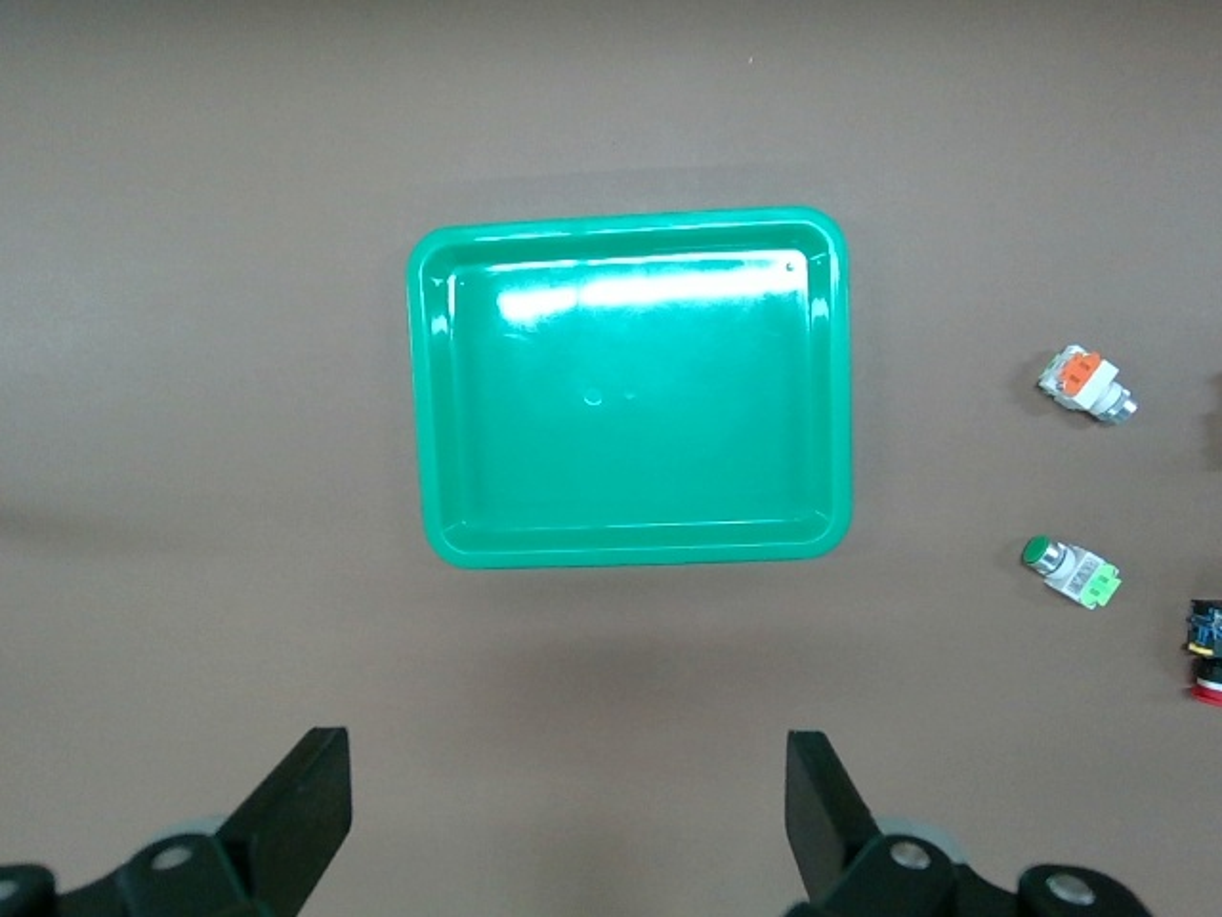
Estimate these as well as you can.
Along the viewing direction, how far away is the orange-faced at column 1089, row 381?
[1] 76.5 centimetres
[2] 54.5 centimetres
[2] 54.5 centimetres
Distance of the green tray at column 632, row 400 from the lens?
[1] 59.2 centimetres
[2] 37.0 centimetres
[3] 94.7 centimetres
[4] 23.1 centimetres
[1] 59.2 centimetres
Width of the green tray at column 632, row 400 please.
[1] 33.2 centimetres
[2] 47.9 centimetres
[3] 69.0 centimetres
[1] 33.2 centimetres
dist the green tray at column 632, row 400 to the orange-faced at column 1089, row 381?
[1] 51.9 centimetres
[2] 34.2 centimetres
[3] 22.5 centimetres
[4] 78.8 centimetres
[2] 34.2 centimetres
